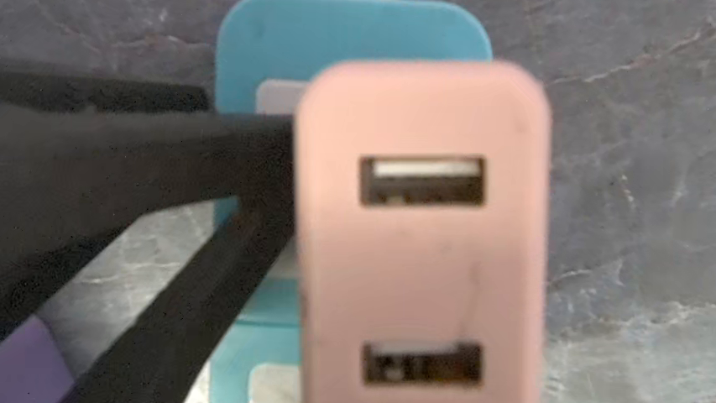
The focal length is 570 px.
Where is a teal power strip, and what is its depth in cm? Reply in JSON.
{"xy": [287, 34], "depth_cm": 9.8}
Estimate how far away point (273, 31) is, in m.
0.098
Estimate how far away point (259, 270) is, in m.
0.092
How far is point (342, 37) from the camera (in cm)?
9.8
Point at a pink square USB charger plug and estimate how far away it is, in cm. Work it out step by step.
Pixel: (421, 139)
Opposite edges: (300, 261), (545, 261)
Apparent size = 545 - 300 = 245 px
Physical size ≈ 2.4 cm
Distance = focal length · physical size / apparent size = 570 · 2.4 / 245 = 5.6 cm
